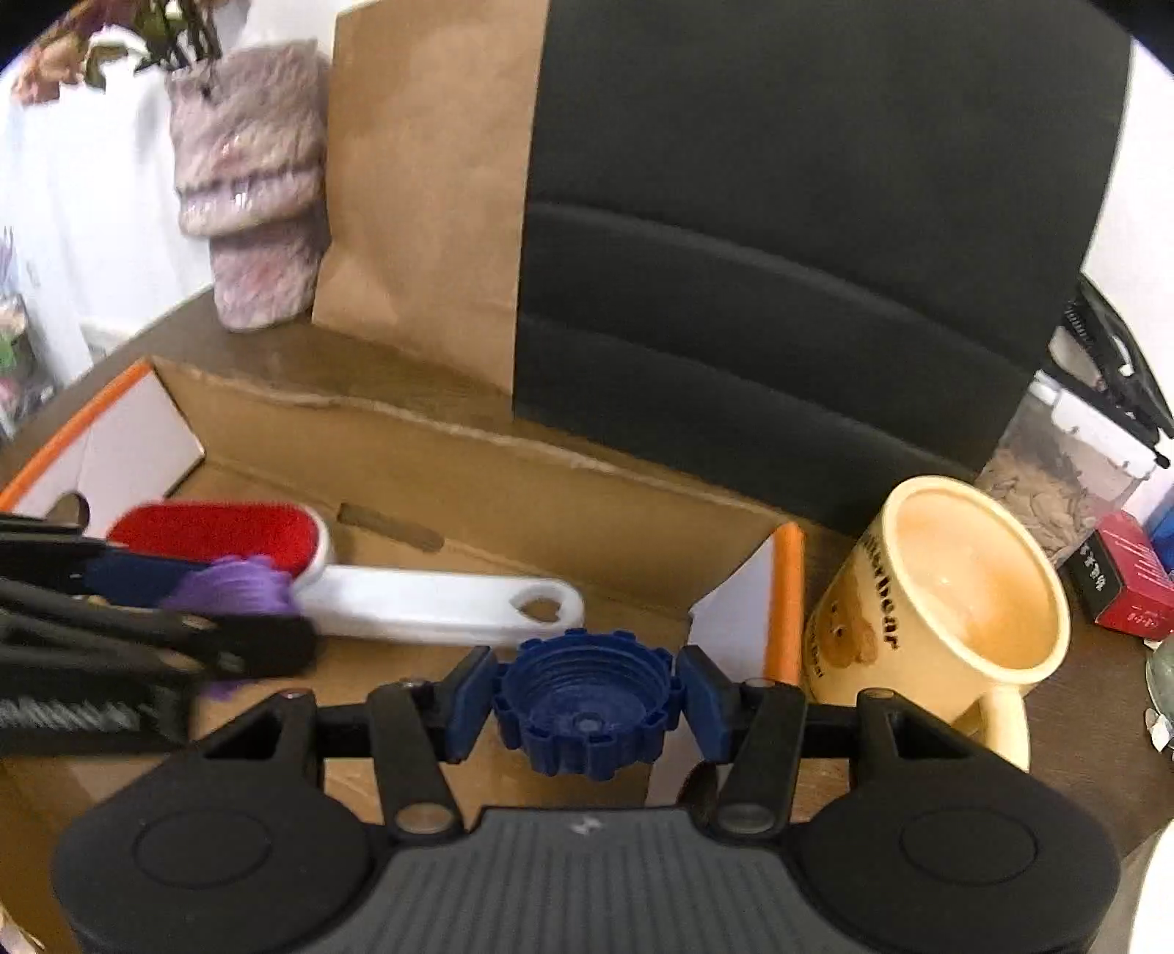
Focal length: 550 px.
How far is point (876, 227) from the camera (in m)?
0.174
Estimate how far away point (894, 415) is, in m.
0.224
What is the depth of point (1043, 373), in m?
0.177
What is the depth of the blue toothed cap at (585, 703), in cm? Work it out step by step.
True span ≈ 4.2 cm
Endpoints: (493, 699), (680, 709)
Span in the image = √((680 − 493)² + (709 − 699)²) = 187 px
Distance = focal length × true span / span in the image = 550 × 4.2 / 187 = 12.4 cm
